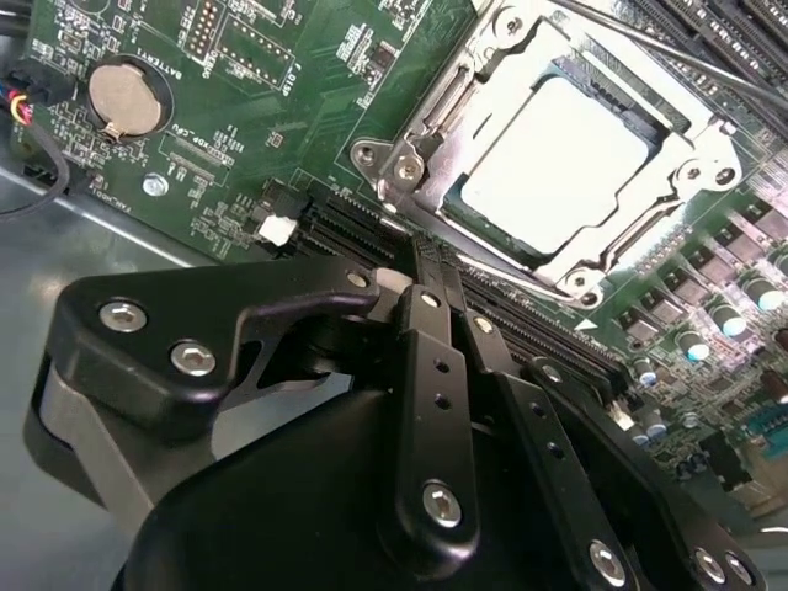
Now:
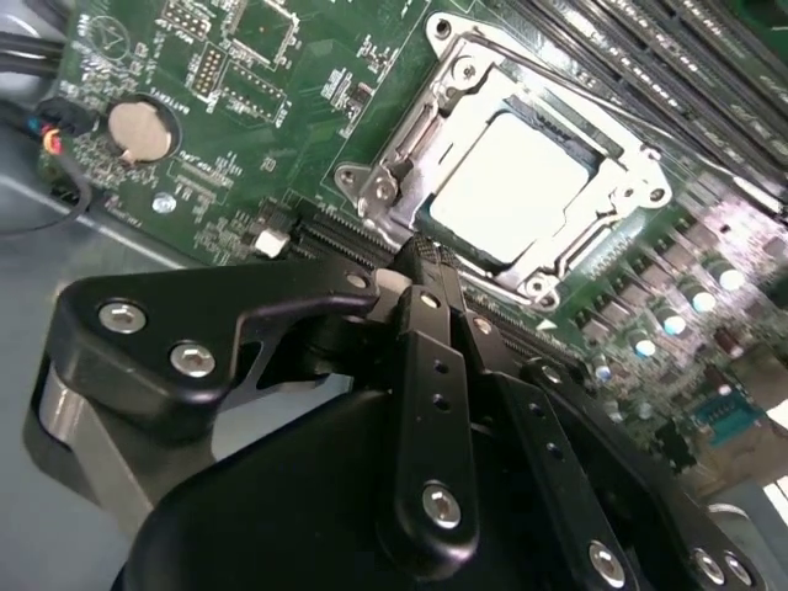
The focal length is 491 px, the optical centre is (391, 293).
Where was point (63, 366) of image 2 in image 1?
on the gripper
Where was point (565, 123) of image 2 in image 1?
[625, 90]
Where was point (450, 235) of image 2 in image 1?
[481, 222]
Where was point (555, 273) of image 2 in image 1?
[601, 267]
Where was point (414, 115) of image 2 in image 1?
[446, 79]
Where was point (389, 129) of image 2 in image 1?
[416, 98]
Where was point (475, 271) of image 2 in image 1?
[511, 264]
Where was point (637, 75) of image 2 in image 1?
[714, 31]
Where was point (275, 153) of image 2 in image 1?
[282, 126]
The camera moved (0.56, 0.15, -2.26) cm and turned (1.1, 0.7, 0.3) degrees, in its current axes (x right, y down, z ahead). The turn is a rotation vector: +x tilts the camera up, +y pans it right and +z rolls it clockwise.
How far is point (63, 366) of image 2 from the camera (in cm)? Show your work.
Same point in image 1: it moves with the camera, so can't triangulate
Depth by eye ~ 6.6 cm
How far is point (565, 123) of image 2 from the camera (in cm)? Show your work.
Same point in image 1: (625, 90)
Lens distortion: small
With the camera's turn undone = (625, 90) rotated by (-1.1, -0.7, -0.3) degrees = (615, 101)
Disparity in x = 615 - 565 = 50 px
Pixels from centre = 615 - 391 = 224 px
Depth = (focal length * move right - pixels from centre * move ahead) / disparity = (491 * 0.56 - 224 * (-2.26)) / 50 = (274.96 - (-506.24)) / 50 = 781.2 / 50 = 15.6 cm
